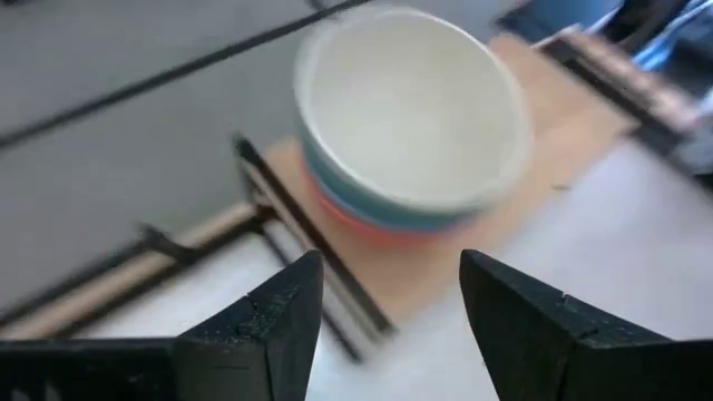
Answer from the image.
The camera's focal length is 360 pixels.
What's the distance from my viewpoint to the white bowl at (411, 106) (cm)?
Close to 25.6 cm.
